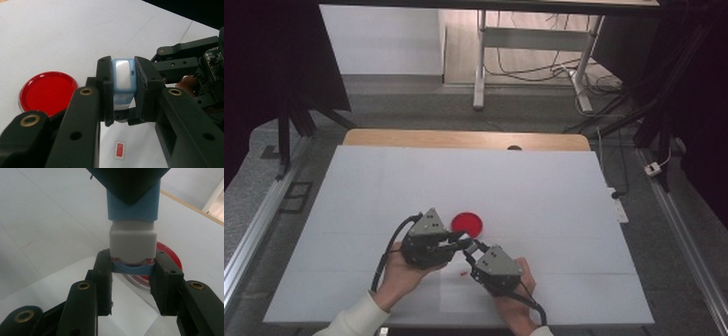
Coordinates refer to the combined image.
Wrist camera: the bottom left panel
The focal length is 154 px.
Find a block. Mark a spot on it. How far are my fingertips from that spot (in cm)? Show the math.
Where the fingertips would meet: at (129, 261), depth ~ 11.2 cm
Block: at (132, 242), depth ~ 8.5 cm
Ahead = object depth - fingertip depth = 8.5 - 11.2 = -2.7 cm
Right of the fingertips ~ 0.0 cm
Down from the fingertips ~ -1.2 cm
Straight-line distance = sqrt(ahead**2 + right**2 + down**2) = sqrt((-2.7)**2 + 0.0**2 + (-1.2)**2) = 3.0 cm
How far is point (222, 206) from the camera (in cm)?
256.3
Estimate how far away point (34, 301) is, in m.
0.134
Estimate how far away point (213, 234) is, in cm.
31.8
